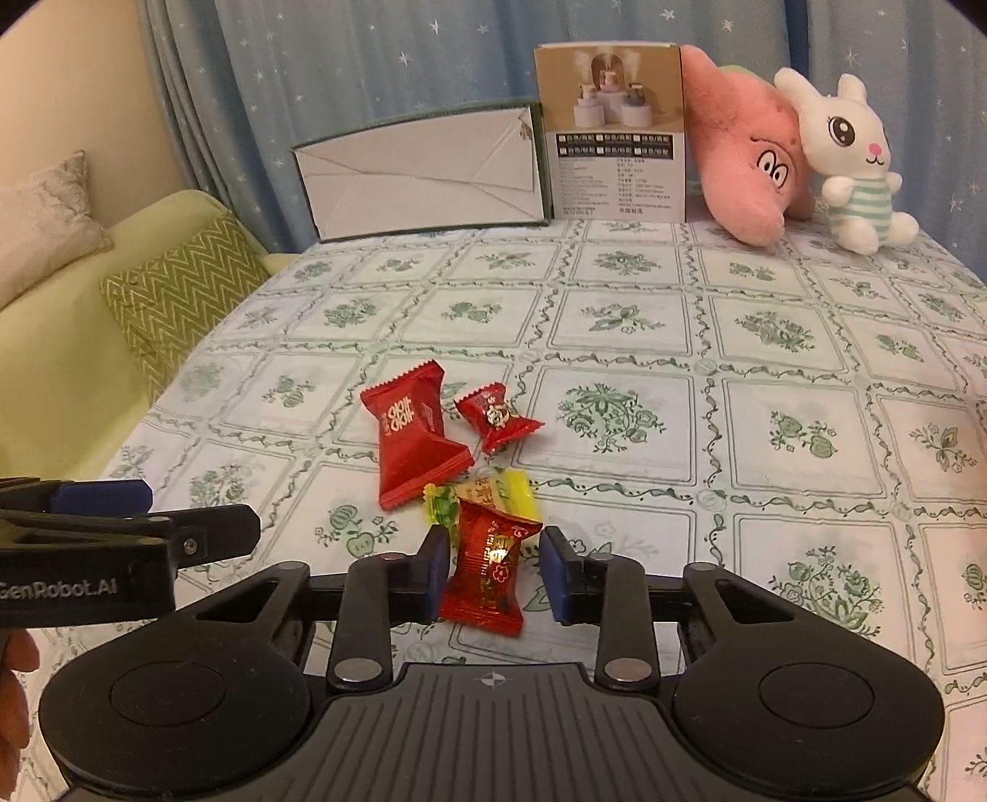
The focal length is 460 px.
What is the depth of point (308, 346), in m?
0.316
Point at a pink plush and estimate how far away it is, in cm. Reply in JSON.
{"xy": [747, 148], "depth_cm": 32.2}
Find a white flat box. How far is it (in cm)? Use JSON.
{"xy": [420, 179], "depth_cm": 41.1}
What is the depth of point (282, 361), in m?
0.309
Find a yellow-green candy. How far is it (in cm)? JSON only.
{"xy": [488, 494], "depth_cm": 18.3}
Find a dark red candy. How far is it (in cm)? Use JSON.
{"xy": [491, 571], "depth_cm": 15.7}
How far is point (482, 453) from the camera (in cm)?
21.6
